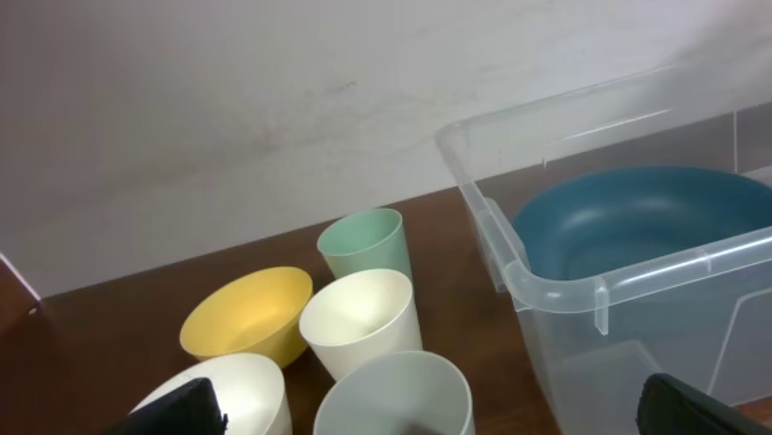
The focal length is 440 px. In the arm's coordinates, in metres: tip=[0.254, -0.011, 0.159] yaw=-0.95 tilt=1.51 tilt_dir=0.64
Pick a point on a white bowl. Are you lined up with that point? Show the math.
White bowl: pixel (245, 374)
Spot straight below the gripper: below the image
Error right in the image ≈ -0.177 m
Error up in the image ≈ 0.168 m
Image right, in the arm's axes = (cos(yaw), sin(yaw)) = (cos(-0.95), sin(-0.95)) = (0.582, -0.813)
Image up, in the arm's axes = (-sin(yaw), cos(yaw)) = (0.813, 0.582)
Move = error right × image right + error up × image up = -0.177 × (0.582, -0.813) + 0.168 × (0.813, 0.582) = (0.034, 0.242) m
Target = tip + move = (0.254, -0.011) + (0.034, 0.242) = (0.288, 0.231) m
Length of the move = √(0.034² + 0.242²) = 0.244 m
Lined up (within 0.02 m)? 0.244 ≥ 0.02, so no
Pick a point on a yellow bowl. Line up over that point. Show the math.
Yellow bowl: pixel (241, 320)
Spot straight below the gripper: below the image
Error right in the image ≈ -0.232 m
Error up in the image ≈ 0.269 m
Image right, in the arm's axes = (cos(yaw), sin(yaw)) = (cos(-0.95), sin(-0.95)) = (0.582, -0.813)
Image up, in the arm's axes = (-sin(yaw), cos(yaw)) = (0.813, 0.582)
Move = error right × image right + error up × image up = -0.232 × (0.582, -0.813) + 0.269 × (0.813, 0.582) = (0.084, 0.345) m
Target = tip + move = (0.254, -0.011) + (0.084, 0.345) = (0.338, 0.334) m
Length of the move = √(0.084² + 0.345²) = 0.355 m
Lined up before moving (within 0.02 m)? 0.355 ≥ 0.02, so no
